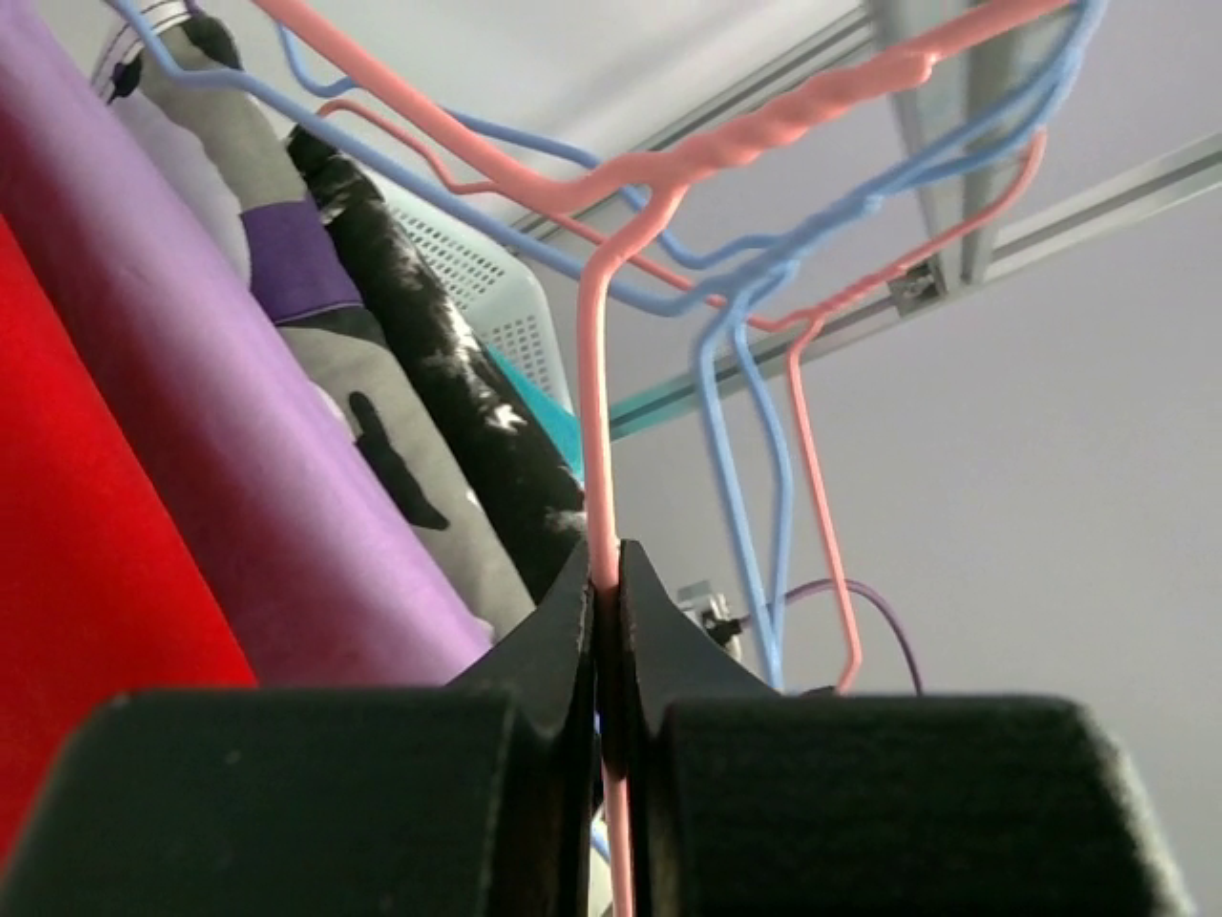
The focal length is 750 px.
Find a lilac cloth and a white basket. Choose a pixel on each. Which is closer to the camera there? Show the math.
Lilac cloth: pixel (333, 597), depth ≈ 20.7 cm
White basket: pixel (493, 287), depth ≈ 80.0 cm
Depths: 20.7 < 80.0
Answer: lilac cloth
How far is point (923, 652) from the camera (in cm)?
74.2
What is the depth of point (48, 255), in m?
0.195
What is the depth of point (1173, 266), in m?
0.624
